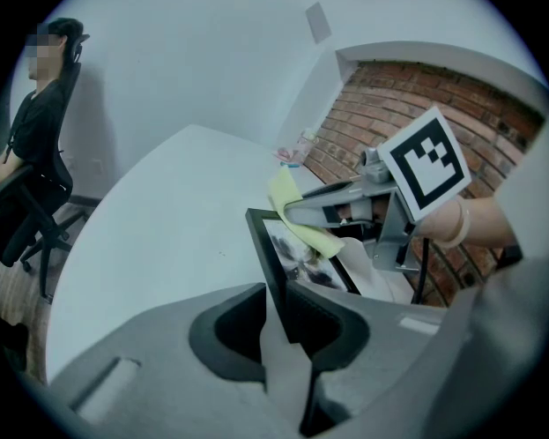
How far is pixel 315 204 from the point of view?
141 mm

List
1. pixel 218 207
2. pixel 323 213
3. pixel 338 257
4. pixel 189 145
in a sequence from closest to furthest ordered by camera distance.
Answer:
pixel 323 213 → pixel 218 207 → pixel 338 257 → pixel 189 145

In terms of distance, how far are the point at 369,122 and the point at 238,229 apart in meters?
0.644

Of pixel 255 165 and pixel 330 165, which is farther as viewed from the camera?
pixel 330 165

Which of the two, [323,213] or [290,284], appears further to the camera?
[323,213]

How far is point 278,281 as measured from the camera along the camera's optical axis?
0.374 feet

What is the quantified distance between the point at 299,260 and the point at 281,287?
0.041m

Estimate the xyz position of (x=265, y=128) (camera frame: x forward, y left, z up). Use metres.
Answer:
(0.610, 0.047, 0.473)

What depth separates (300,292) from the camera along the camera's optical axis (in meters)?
0.085

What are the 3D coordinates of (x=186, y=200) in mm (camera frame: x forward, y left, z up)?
(146, 108, 23)

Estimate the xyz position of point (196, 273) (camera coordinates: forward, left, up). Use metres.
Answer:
(0.095, 0.064, -0.044)

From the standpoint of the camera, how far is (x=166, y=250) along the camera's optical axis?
3.75 inches

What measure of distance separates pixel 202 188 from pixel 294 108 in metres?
0.669

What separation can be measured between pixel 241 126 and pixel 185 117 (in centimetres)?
29.1

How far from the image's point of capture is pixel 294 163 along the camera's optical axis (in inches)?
23.58

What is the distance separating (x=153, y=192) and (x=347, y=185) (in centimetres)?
23.3

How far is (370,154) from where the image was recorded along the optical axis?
0.121m

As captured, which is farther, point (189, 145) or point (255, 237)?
point (189, 145)

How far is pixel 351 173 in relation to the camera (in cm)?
47.4

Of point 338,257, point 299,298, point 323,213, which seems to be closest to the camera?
point 299,298

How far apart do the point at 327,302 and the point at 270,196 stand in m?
0.210

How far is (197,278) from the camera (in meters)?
0.094

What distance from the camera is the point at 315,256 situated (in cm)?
16.4
